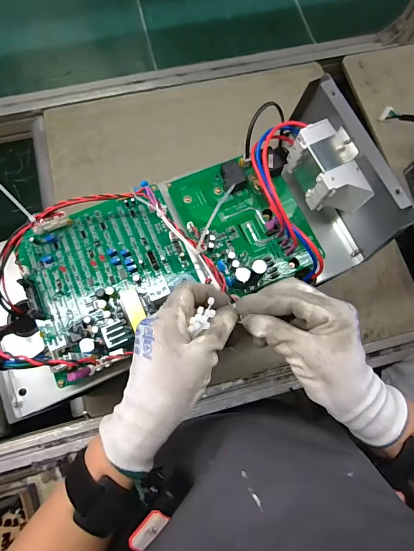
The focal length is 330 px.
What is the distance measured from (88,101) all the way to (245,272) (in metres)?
0.557

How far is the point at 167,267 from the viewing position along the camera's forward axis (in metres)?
0.382

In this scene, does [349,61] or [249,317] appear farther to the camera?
[349,61]

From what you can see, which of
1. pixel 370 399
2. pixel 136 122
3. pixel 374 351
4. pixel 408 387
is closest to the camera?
pixel 370 399

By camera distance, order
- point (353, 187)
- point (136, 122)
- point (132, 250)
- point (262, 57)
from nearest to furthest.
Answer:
point (353, 187) → point (132, 250) → point (136, 122) → point (262, 57)

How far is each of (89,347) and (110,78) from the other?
0.627 metres

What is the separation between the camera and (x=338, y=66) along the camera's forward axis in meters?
0.740

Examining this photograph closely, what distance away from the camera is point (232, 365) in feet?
1.841

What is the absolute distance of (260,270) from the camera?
13.74 inches

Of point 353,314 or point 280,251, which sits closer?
point 353,314

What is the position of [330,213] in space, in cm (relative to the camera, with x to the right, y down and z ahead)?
(16.2, -8.2, 43.6)

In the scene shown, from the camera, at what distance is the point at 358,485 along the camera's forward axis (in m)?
0.225

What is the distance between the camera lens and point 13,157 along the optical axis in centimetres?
138.0

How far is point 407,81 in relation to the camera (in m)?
0.707

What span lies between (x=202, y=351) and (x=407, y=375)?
0.429 meters

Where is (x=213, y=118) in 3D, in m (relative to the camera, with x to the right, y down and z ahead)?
(0.013, -0.331, 0.693)

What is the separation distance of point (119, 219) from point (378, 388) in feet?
1.024

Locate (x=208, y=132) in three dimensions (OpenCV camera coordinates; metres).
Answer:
(0.004, -0.300, 0.687)

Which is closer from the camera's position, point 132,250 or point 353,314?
point 353,314

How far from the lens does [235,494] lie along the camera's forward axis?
21.9cm

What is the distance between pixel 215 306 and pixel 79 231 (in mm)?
197

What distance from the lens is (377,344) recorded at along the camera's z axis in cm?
57.4

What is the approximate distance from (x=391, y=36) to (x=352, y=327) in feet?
2.576
